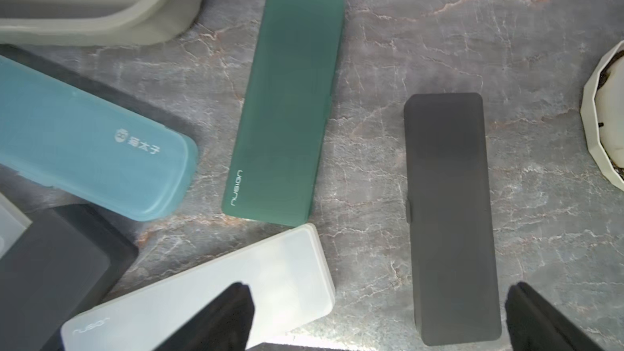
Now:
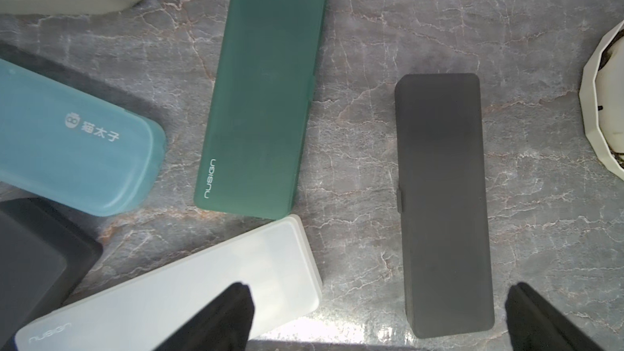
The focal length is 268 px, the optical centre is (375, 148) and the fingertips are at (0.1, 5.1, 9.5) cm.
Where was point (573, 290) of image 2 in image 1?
[583, 304]
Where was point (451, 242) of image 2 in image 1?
[458, 251]
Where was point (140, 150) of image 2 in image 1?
[176, 162]
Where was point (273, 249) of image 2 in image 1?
[290, 255]
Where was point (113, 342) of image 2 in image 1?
[143, 338]
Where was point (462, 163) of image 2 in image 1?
[466, 176]
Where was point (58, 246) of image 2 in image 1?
[103, 247]
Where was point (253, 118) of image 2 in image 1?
[276, 134]
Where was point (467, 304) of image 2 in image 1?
[473, 313]
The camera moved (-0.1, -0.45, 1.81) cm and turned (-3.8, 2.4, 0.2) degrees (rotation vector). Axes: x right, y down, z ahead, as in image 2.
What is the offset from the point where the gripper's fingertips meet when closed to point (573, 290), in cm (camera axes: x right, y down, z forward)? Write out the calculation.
In image 1: (583, 304)
Lens distortion: small
Corrected for the turn = (583, 304) rotated by (3.8, -2.4, -0.2) degrees = (559, 276)
Shift in x = 559 - 573 = -14 px
Pixels from centre = 559 - 375 = 184 px
Depth = (focal length · move right - pixels from centre · move ahead) / shift = (268 · (-0.1) - 184 · 1.81) / (-14) = (-26.8 - 333.04) / (-14) = -359.84 / (-14) = 25.7 cm
Right of the camera ≈ 19.0 cm
Down from the camera ≈ 12.7 cm
From the fingertips = (right, down, depth) - fingertips = (19.0, 12.7, 25.7) - (0.1, 5.1, 9.5) = (18.9, 7.6, 16.2) cm
If I closed now, would that point be between the fingertips? no
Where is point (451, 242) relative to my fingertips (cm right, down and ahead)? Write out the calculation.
In image 1: (458, 251)
Lens distortion: small, but non-square pixels can throw off triangulation
Depth ≈ 22.0 cm
Right of the camera ≈ 6.2 cm
Down from the camera ≈ 7.2 cm
From the fingertips = (right, down, depth) - fingertips = (6.2, 7.2, 22.0) - (0.1, 5.1, 9.5) = (6.1, 2.1, 12.5) cm
If I closed now, would that point be between the fingertips? no
